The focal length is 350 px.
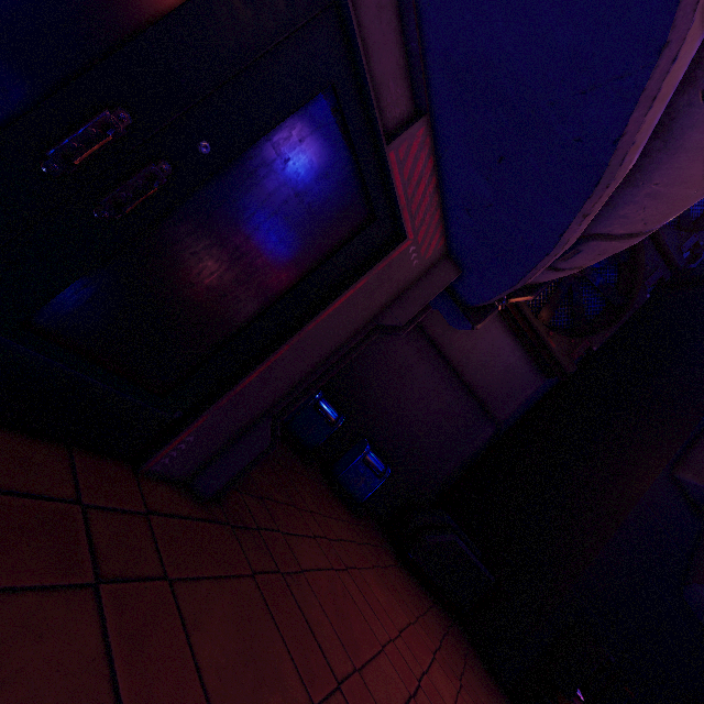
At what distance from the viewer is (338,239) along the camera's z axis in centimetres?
246

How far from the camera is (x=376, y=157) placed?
222 cm

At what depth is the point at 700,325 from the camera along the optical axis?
10352 millimetres

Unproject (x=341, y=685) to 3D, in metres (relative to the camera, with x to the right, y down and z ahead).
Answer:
(-0.08, 2.45, 2.58)

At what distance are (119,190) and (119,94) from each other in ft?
1.17

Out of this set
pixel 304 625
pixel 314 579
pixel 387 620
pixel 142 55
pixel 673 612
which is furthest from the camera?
pixel 673 612

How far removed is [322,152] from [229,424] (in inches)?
78.6

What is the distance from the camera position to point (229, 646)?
198 centimetres

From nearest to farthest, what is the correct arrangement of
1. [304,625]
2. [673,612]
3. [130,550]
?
[130,550]
[304,625]
[673,612]

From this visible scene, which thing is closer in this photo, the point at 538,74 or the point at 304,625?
the point at 538,74

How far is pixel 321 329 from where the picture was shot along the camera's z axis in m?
2.72

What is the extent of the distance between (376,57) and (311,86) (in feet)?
1.33

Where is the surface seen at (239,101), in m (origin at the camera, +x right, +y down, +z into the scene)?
(-0.52, -1.14, 1.61)

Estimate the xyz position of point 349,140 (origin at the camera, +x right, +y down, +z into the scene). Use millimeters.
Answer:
(-16, -1251, 2080)

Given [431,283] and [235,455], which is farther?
[431,283]

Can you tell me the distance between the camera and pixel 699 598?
6641 mm

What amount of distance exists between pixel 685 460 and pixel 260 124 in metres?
10.7

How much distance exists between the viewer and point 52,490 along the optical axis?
5.83ft

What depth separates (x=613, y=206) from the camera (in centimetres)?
221

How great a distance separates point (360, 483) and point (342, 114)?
7145 mm

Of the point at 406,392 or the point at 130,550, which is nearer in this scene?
the point at 130,550

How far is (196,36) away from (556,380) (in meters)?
12.7

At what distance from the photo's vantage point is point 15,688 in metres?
1.13
